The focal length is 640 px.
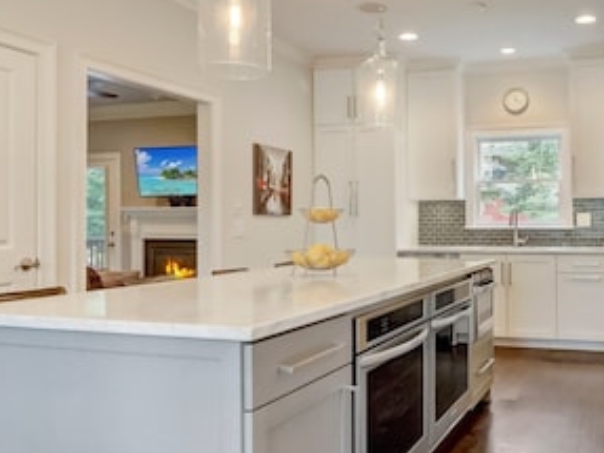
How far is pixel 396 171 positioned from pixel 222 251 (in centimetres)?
188

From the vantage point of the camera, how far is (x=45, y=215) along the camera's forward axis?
12.1 feet

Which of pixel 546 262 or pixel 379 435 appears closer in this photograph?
pixel 379 435

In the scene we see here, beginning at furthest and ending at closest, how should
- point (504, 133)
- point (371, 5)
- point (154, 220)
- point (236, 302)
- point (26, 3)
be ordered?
point (154, 220) > point (504, 133) > point (371, 5) > point (26, 3) > point (236, 302)

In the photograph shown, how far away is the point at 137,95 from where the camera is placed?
24.9 feet

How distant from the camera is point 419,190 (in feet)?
20.0

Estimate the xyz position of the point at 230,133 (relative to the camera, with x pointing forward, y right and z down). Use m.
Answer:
(5.12, -0.50, -0.70)

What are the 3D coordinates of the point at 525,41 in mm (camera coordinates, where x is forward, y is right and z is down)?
(5181, 1893, -1570)

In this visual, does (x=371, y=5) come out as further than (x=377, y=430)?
Yes

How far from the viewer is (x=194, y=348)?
1.51m

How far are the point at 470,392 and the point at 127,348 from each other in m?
2.20

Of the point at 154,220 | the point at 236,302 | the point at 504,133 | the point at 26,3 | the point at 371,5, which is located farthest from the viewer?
the point at 154,220

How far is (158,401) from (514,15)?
4083 mm

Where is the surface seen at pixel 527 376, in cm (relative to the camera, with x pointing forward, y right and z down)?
(437, 163, 109)

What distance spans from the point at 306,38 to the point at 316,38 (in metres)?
0.09

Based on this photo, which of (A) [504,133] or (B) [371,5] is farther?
(A) [504,133]

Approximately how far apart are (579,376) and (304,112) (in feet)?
11.3

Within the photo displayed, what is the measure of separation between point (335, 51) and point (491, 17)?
1712 mm

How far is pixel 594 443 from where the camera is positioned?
115 inches

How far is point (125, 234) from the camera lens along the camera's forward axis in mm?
8014

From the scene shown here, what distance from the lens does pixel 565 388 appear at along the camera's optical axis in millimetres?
3952

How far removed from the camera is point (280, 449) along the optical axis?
61.7 inches

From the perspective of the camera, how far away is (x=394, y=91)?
3.41 m
